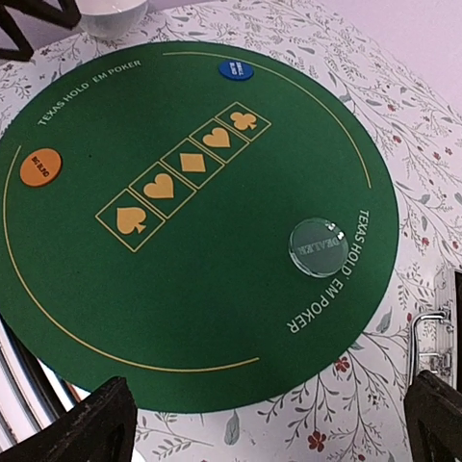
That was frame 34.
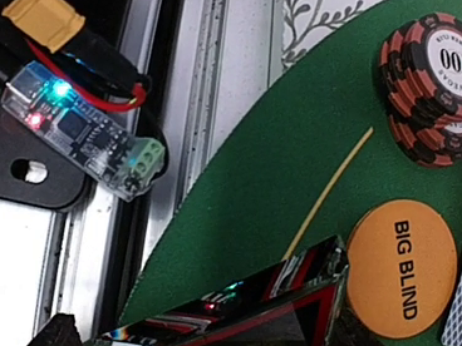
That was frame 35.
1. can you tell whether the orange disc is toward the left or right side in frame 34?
left
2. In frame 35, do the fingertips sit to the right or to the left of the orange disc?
left
